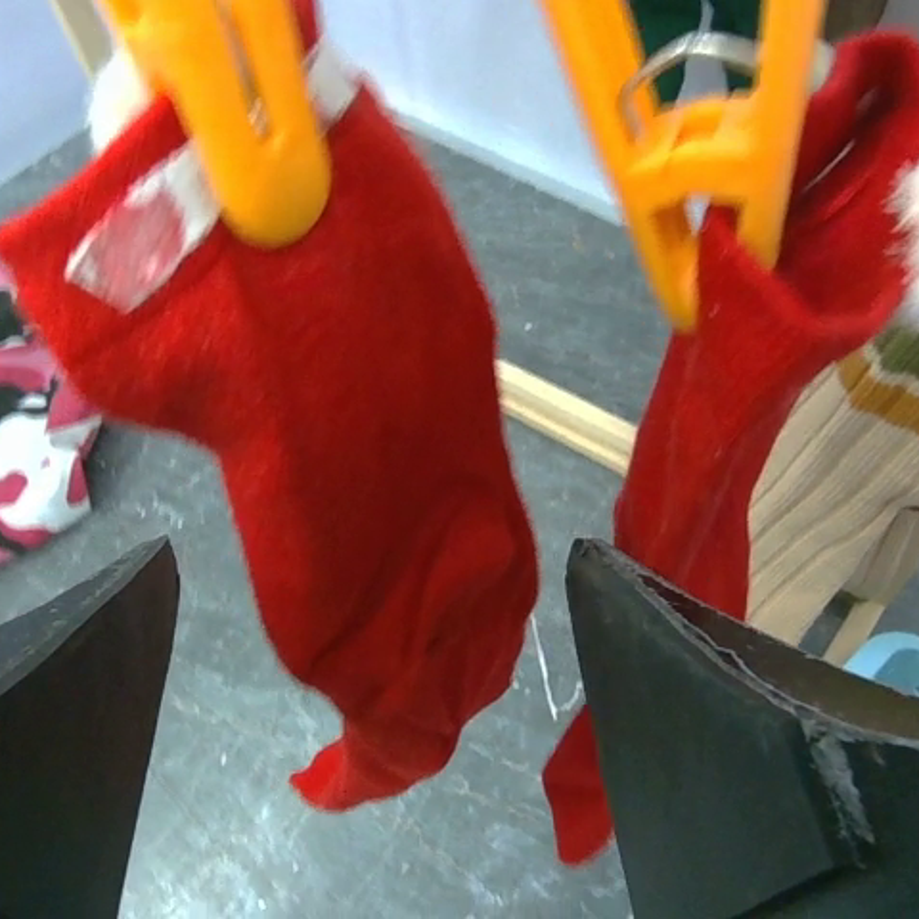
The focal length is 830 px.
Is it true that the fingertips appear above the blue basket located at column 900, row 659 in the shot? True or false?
True.

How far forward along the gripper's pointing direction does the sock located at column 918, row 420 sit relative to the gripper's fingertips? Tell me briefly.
Approx. 0.109 m.

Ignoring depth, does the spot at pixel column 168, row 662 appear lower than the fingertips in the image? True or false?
True.

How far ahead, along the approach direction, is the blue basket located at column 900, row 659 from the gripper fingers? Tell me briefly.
About 0.079 m along the axis.

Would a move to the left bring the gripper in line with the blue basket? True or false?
false

